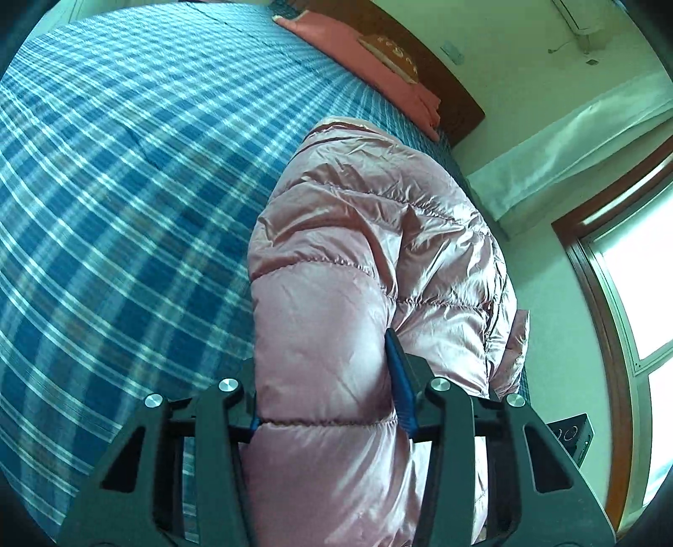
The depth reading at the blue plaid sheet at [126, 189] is 14.8 cm.
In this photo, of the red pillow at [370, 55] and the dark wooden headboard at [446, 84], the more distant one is the dark wooden headboard.
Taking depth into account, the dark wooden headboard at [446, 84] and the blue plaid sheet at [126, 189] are 169.1 cm apart.
